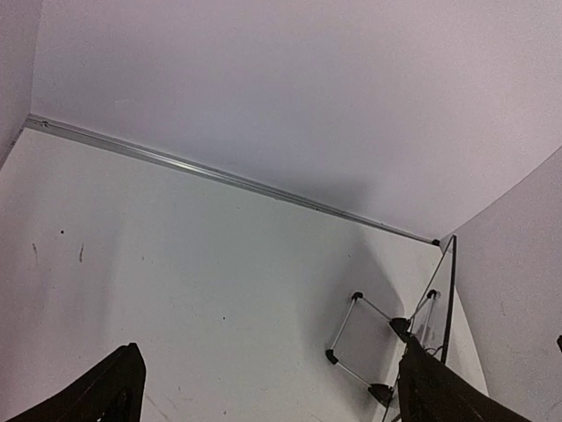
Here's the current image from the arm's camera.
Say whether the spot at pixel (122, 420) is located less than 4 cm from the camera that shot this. No.
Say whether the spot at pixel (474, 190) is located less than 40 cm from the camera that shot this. No.
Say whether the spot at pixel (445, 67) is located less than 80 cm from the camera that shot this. Yes.
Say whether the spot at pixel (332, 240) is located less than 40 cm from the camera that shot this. No.
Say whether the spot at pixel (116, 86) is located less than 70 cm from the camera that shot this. Yes.
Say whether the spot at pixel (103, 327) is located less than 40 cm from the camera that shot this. Yes.
